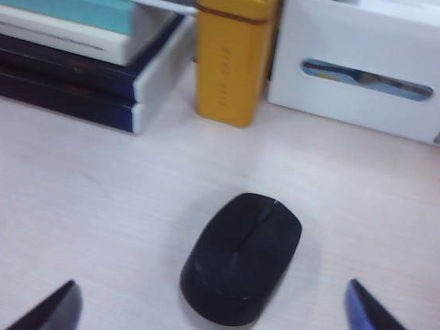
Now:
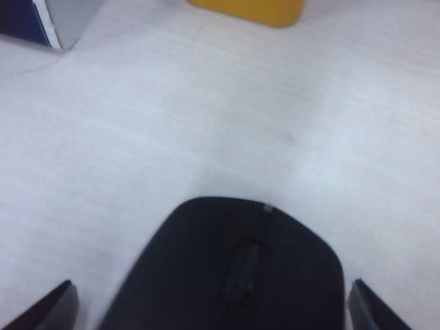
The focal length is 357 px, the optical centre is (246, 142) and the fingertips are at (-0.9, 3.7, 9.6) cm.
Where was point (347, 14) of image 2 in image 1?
[274, 123]
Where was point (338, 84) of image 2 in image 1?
[268, 153]
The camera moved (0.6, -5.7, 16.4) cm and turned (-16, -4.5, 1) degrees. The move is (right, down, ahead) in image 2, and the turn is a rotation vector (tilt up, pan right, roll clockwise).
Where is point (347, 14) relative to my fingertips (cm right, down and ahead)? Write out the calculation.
In image 1: (274, 123)
Lens distortion: small
With the camera's turn undone = (274, 123) rotated by (16, 4.5, -1) degrees = (304, 17)
Disparity in x = 304 - 347 = -43 px
Pixels from centre = 304 - 246 = 58 px
Depth = (focal length * move right - pixels from centre * move ahead) / disparity = (357 * 0.6 - 58 * 16.4) / (-43) = (214.2 - 951.2) / (-43) = -737 / (-43) = 17.1 cm
Right of the camera = (x - centre x) * depth / focal length = (347 - 246) * 17.1 / 357 = 4.8 cm
Down from the camera = (y - centre y) * depth / focal length = (14 - 142) * 17.1 / 357 = -6.1 cm
Offset = (right, down, depth) - fingertips = (4.8, -6.1, 17.1) - (-0.9, 3.7, 9.6) = (5.7, -9.8, 7.5) cm
Between the fingers? no
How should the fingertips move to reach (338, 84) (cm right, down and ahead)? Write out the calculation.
In image 1: (268, 153)
Lens distortion: small
With the camera's turn undone = (268, 153) rotated by (16, 4.5, -1) degrees = (297, 50)
Disparity in x = 297 - 338 = -41 px
Pixels from centre = 297 - 246 = 51 px
Depth = (focal length * move right - pixels from centre * move ahead) / disparity = (357 * 0.6 - 51 * 16.4) / (-41) = (214.2 - 836.4) / (-41) = -622.2 / (-41) = 15.2 cm
Right of the camera = (x - centre x) * depth / focal length = (338 - 246) * 15.2 / 357 = 3.9 cm
Down from the camera = (y - centre y) * depth / focal length = (84 - 142) * 15.2 / 357 = -2.5 cm
Offset = (right, down, depth) - fingertips = (3.9, -2.5, 15.2) - (-0.9, 3.7, 9.6) = (4.8, -6.2, 5.6) cm
Between the fingers? no
